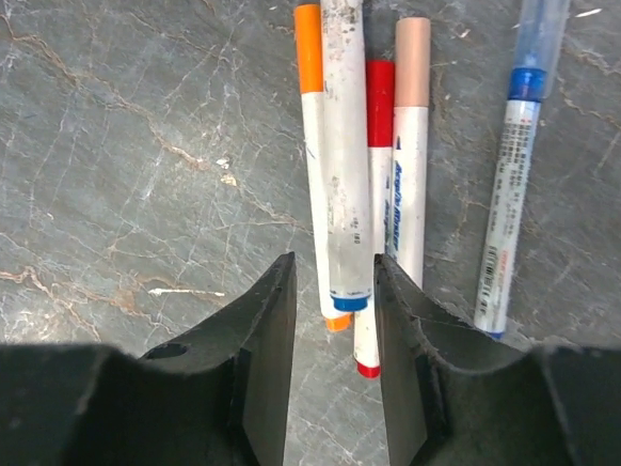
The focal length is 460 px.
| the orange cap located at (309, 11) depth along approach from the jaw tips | 7.4 cm |
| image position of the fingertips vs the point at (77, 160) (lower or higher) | lower |
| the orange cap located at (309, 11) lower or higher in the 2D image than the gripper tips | higher |
